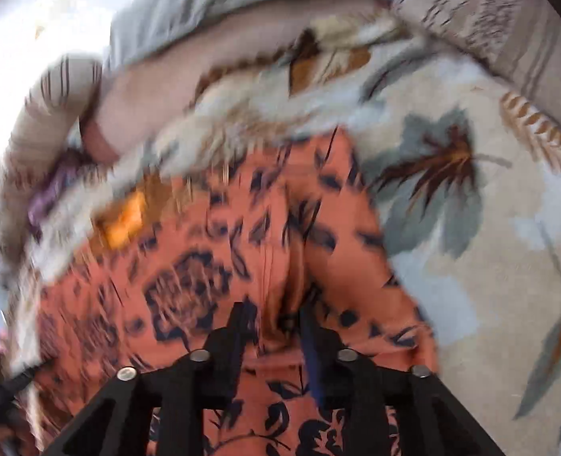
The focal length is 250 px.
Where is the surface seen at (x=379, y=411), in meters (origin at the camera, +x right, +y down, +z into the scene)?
(0.029, 0.050, 0.051)

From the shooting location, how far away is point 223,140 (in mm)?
262

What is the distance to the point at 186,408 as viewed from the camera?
0.050 m

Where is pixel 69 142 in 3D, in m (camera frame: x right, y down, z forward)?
(-0.520, -0.226, 0.419)

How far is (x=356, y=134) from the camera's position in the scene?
0.645 feet

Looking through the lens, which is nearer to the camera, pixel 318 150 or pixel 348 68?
pixel 318 150

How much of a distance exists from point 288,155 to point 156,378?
167 millimetres

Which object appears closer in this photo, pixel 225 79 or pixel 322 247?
pixel 322 247

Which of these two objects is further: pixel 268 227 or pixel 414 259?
pixel 268 227

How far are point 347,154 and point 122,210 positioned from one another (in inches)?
9.14

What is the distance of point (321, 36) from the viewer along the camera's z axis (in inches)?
11.56

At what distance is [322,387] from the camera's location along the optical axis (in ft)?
0.222

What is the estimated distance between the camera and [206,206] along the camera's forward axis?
7.49 inches

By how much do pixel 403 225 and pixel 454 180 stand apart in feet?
0.186

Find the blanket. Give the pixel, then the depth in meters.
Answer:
(464,281), 0.109 meters

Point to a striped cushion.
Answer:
(505,21)

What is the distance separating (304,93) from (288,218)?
0.642 ft

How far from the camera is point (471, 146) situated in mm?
148

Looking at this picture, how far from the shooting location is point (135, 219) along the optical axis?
0.716 feet
